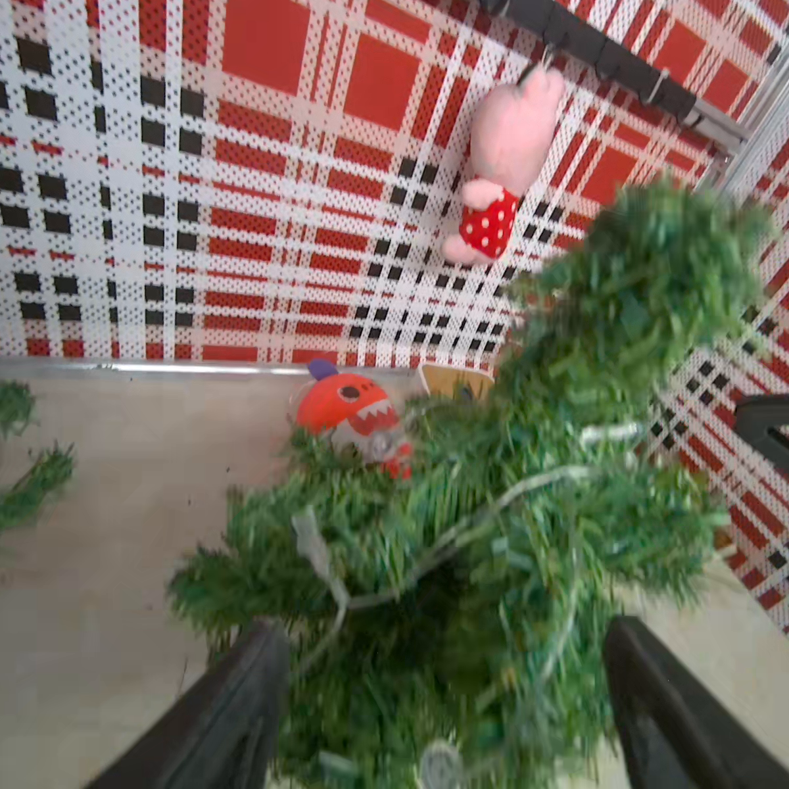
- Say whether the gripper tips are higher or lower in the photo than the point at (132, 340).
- Lower.
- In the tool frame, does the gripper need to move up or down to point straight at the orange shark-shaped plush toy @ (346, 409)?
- Down.
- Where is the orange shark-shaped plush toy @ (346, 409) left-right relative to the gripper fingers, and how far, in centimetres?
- Left by 9.8 centimetres.
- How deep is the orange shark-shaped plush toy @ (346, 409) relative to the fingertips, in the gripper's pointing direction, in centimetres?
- 33.5 centimetres.
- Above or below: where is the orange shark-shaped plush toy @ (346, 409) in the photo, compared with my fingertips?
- Above.
